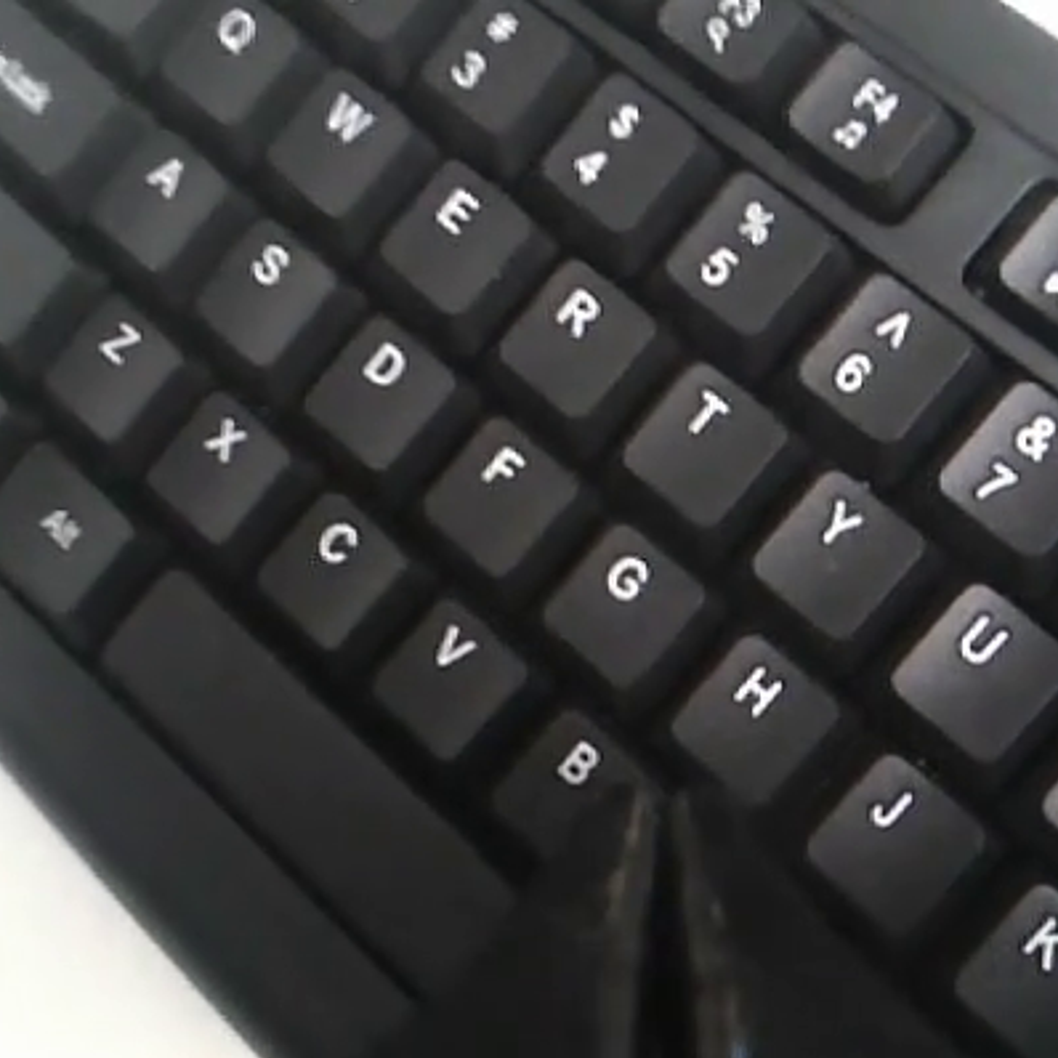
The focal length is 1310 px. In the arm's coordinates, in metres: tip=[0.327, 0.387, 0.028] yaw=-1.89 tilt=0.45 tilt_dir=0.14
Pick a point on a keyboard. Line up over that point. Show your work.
Keyboard: at (384, 426)
Going straight down, the gripper lands at: (694, 911)
Offset right in the image ≈ -0.037 m
Offset up in the image ≈ 0.052 m
Image right, in the arm's axes = (cos(yaw), sin(yaw)) = (cos(-1.89), sin(-1.89)) = (-0.314, -0.949)
Image up, in the arm's axes = (-sin(yaw), cos(yaw)) = (0.949, -0.314)
Move = offset right × image right + offset up × image up = -0.037 × (-0.314, -0.949) + 0.052 × (0.949, -0.314) = (0.061, 0.019) m
Target = tip + move = (0.327, 0.387) + (0.061, 0.019) = (0.388, 0.406) m
Length of the move = √(0.061² + 0.019²) = 0.064 m
Lined up to begin with (within 0.02 m)? 0.064 ≥ 0.02, so no
